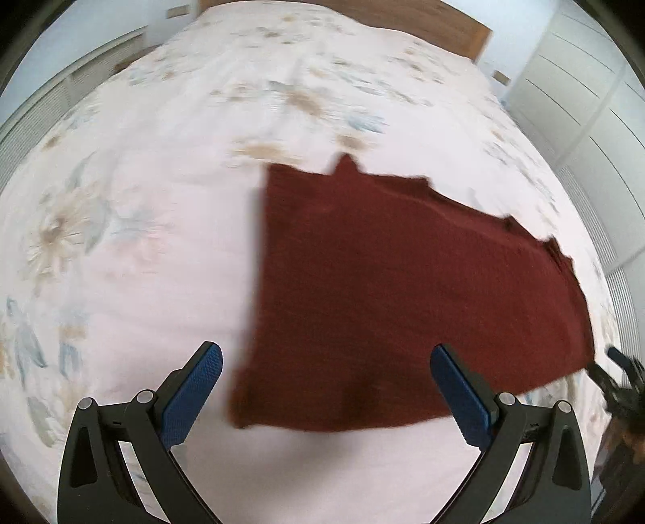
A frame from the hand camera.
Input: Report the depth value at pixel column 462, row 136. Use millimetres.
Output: 458 millimetres
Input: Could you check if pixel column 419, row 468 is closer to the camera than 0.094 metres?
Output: no
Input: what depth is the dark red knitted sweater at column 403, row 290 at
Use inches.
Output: 8.7 inches
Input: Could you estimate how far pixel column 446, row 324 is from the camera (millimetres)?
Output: 216 millimetres
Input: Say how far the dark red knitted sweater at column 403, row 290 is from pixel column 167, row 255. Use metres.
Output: 0.222 metres
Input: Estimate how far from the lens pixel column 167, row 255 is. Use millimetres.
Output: 198 millimetres
